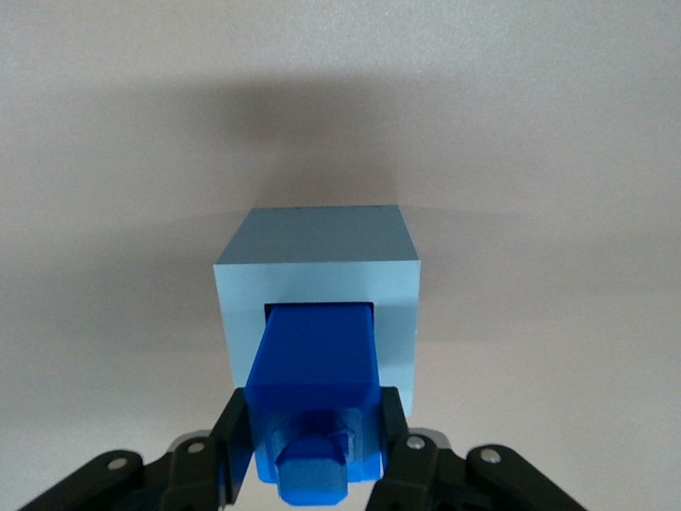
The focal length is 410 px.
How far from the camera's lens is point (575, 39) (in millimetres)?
210

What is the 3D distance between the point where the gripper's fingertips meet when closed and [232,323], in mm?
59

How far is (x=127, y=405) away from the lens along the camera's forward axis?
31.3cm

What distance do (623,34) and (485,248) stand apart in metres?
0.13

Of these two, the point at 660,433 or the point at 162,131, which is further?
the point at 660,433

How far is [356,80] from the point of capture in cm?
21.8

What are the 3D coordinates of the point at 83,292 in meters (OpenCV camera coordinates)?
(-0.175, 0.024, 0.272)

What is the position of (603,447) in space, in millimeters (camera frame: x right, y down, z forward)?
(212, 157, 333)

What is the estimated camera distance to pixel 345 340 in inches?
6.36

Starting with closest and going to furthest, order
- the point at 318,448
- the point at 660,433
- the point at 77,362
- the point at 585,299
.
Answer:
the point at 318,448 → the point at 585,299 → the point at 77,362 → the point at 660,433

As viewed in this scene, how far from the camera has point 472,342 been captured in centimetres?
28.8

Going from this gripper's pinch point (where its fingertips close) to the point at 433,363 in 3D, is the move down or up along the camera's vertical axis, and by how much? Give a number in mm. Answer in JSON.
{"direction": "down", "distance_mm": 24}

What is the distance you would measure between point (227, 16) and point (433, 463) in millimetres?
217

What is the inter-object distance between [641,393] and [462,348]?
0.486ft

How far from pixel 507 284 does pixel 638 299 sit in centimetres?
9.3

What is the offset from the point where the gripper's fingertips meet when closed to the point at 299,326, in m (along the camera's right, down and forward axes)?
(-0.009, -0.024, 0.016)

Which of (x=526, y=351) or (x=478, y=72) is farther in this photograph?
(x=526, y=351)

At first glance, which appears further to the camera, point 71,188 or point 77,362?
point 77,362

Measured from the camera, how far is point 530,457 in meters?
0.34

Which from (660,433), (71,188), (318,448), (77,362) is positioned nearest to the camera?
(318,448)

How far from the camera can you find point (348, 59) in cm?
21.3

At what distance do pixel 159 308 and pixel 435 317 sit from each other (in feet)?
0.62

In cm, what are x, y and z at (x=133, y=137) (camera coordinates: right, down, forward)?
(-12.0, -6.7, 23.0)

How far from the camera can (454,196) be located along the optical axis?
0.24m

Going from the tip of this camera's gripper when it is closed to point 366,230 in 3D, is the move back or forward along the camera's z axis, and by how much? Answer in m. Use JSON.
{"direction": "forward", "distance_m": 0.053}

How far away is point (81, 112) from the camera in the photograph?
22.4 centimetres

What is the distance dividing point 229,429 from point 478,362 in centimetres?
22.1
